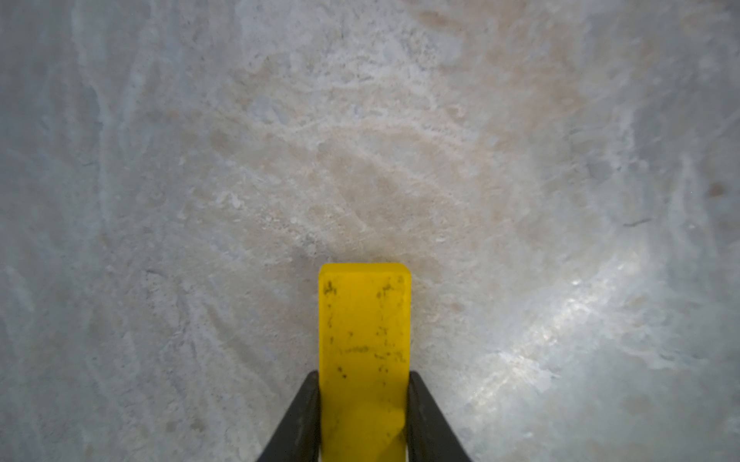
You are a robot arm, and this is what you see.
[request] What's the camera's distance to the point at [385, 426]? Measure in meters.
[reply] 0.083
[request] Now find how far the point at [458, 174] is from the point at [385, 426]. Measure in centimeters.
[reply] 8.2
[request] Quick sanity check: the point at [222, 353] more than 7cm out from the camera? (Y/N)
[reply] Y.
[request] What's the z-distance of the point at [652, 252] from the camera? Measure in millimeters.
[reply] 86
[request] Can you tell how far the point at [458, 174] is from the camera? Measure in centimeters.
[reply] 9.1
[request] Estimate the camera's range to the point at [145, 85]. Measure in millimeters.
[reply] 100
